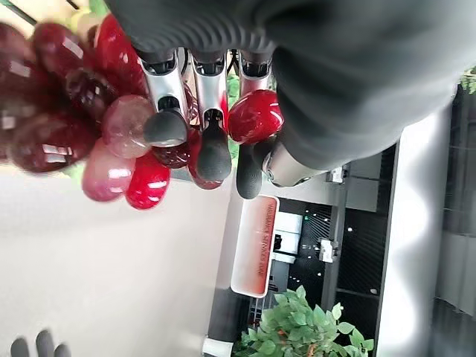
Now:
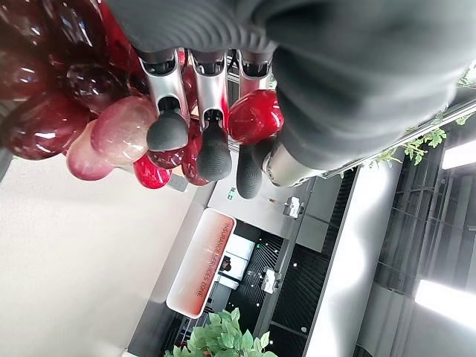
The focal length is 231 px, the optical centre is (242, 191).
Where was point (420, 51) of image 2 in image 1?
on the gripper
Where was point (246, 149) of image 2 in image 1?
on the gripper
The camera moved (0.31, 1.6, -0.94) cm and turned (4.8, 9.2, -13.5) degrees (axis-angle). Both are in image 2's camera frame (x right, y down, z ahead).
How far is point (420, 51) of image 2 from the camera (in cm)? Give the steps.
Match in image 1: it moves with the camera, so can't triangulate
Depth by eye ≈ 4.3 cm
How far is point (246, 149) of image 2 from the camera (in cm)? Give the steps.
Match in image 1: it moves with the camera, so can't triangulate
Depth by eye ≈ 13.0 cm
